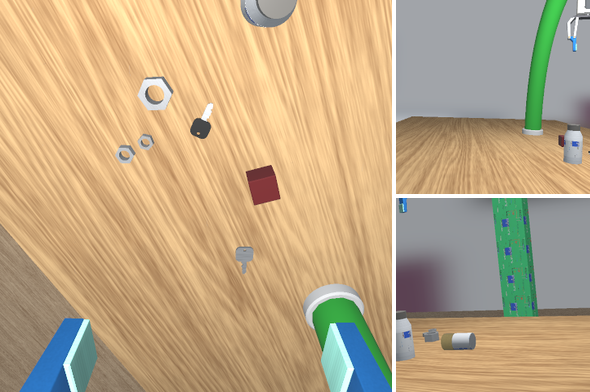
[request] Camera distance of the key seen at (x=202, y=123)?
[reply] 37.7 cm.
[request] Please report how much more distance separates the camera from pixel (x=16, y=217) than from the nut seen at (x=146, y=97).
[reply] 9.7 cm.
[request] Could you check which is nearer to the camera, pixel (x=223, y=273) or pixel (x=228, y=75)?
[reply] Pixel (x=228, y=75).
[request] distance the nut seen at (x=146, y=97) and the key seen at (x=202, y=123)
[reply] 6.8 cm.
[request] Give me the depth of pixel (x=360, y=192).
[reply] 41.2 cm.
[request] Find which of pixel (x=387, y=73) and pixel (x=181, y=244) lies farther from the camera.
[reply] Pixel (x=181, y=244).
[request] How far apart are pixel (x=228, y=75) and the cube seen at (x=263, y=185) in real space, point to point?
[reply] 12.8 cm.
